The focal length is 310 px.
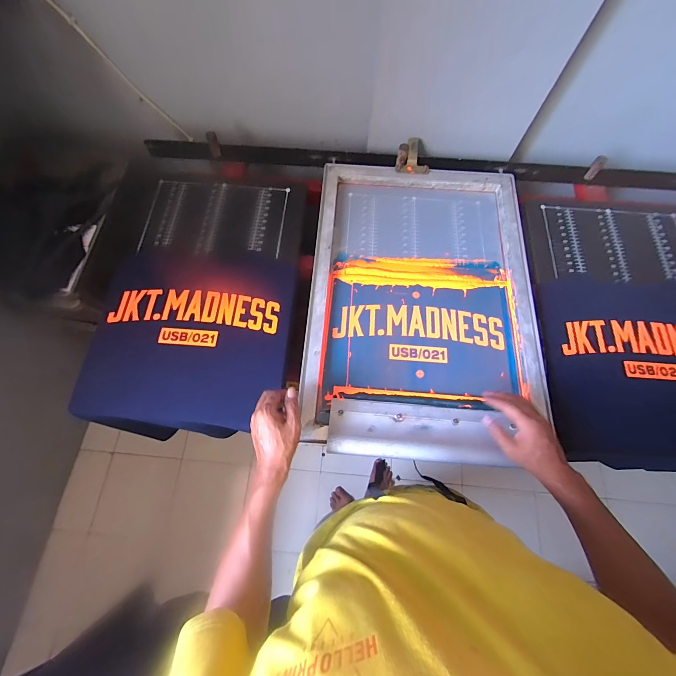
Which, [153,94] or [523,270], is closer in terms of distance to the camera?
[523,270]

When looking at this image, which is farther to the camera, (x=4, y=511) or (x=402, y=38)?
(x=4, y=511)

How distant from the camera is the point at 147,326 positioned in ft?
2.08

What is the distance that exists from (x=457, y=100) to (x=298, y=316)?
646 mm

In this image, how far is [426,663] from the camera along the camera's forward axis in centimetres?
19.2

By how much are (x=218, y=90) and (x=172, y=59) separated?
4.14 inches

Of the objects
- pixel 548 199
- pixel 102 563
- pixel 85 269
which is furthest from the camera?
pixel 102 563

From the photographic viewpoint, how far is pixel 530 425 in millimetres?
457

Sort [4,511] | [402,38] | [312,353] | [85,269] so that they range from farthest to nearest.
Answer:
[4,511] > [85,269] > [402,38] > [312,353]

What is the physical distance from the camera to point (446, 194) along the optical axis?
2.503 ft

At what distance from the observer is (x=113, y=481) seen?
124.7 centimetres

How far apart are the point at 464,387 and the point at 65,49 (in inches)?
43.75

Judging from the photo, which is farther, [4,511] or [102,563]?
[102,563]

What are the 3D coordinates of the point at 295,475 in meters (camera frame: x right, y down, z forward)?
(-0.170, 0.549, 1.232)

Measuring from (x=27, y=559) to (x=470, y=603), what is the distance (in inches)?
61.82

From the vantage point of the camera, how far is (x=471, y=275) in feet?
2.25

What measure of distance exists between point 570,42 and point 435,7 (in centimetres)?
27.6

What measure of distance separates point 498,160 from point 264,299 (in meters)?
0.69

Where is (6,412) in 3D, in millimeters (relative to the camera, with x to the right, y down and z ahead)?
(-1126, 253, 1047)

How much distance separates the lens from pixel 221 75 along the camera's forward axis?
743 millimetres

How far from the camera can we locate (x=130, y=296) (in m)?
0.66

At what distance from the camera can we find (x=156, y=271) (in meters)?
0.69

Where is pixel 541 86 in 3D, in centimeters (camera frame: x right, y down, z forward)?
(42.1, -52.1, 63.8)
